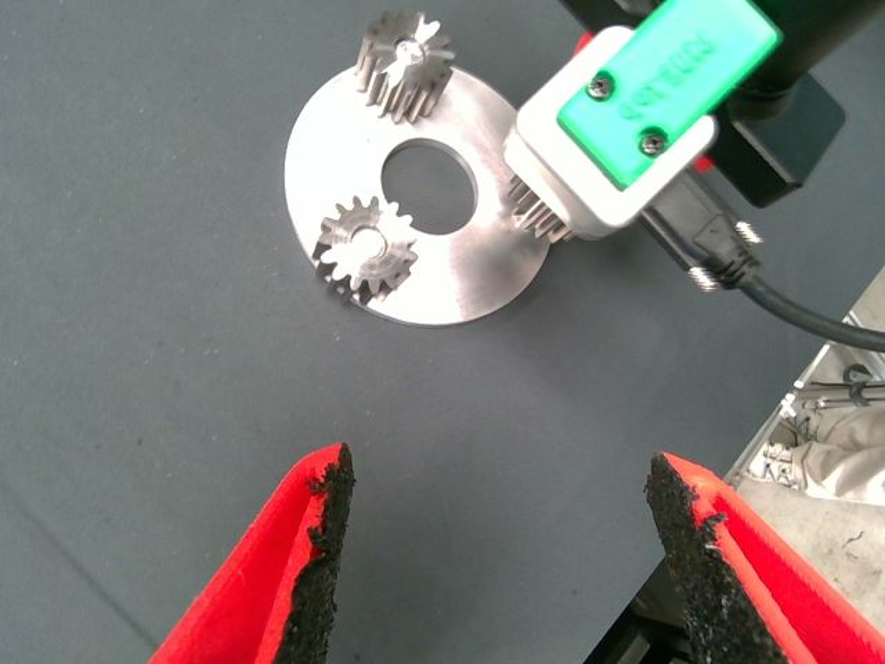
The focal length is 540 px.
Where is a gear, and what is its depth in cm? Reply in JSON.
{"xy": [404, 62], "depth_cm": 24.5}
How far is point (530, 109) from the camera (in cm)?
13.7
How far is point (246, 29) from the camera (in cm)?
25.4
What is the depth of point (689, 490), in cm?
8.3
